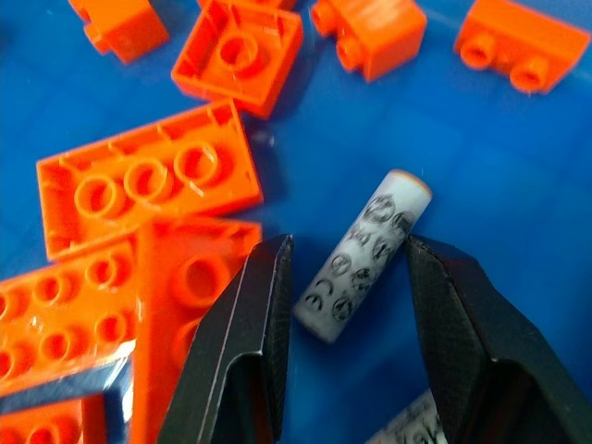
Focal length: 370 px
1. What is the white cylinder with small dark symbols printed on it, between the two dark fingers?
A battery
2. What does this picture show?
A black gripper is positioned around a white battery printed with small symbols, on a blue surface with orange toy bricks nearby.
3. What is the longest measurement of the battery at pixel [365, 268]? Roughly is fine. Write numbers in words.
Five centimetres.
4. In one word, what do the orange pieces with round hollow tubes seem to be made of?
Plastic
